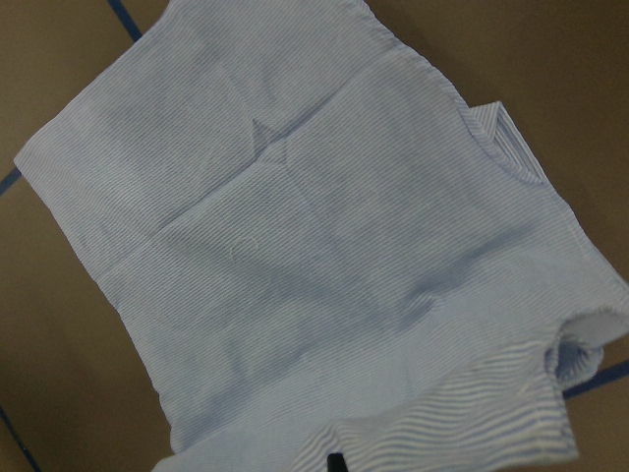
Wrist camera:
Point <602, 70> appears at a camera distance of 28.0 cm.
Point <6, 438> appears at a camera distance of 49.7 cm.
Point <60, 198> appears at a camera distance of 42.0 cm.
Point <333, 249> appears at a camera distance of 33.6 cm.
